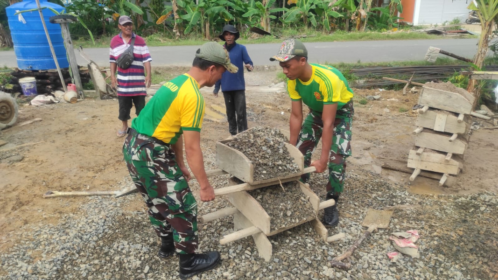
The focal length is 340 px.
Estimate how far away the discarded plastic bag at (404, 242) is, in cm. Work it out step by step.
Opposite edges: (389, 237), (419, 237)
Actual span ≈ 28.7 cm
Span in the image = 419 - 389 = 30 px
Distance = focal length · actual span / span in the image = 340 · 28.7 / 30 = 325.3 cm
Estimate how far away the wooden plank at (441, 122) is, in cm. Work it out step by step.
Opposite edges: (441, 113), (438, 131)
Actual span ≈ 23.4 cm
Span in the image = √((441 - 438)² + (131 - 113)²) = 18 px
Distance = focal length · actual span / span in the image = 340 · 23.4 / 18 = 442.0 cm
